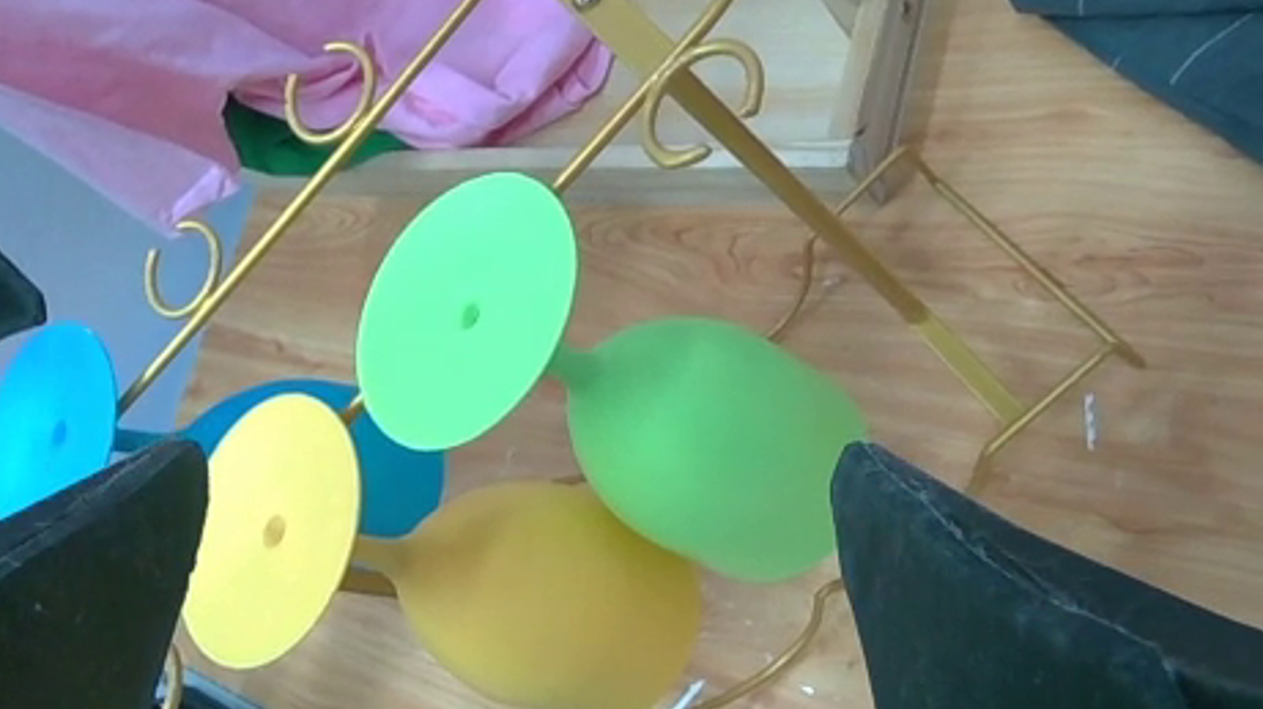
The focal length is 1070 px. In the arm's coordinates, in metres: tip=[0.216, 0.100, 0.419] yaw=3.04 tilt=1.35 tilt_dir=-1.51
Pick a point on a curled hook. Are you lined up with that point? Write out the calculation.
Curled hook: at (699, 50)
Going straight down, the gripper lands at: (1092, 703)
Offset right in the image ≈ -0.007 m
Offset up in the image ≈ 0.132 m
Image right, in the arm's axes = (cos(yaw), sin(yaw)) = (cos(3.04), sin(3.04)) = (-0.995, 0.101)
Image up, in the arm's axes = (-sin(yaw), cos(yaw)) = (-0.101, -0.995)
Move = offset right · image right + offset up · image up = -0.007 · (-0.995, 0.101) + 0.132 · (-0.101, -0.995) = (-0.006, -0.132) m
Target = tip + move = (0.216, 0.100) + (-0.006, -0.132) = (0.210, -0.032) m
Length of the move = √((-0.006)² + (-0.132)²) = 0.132 m
Lined up (within 0.02 m)? 0.132 ≥ 0.02, so no
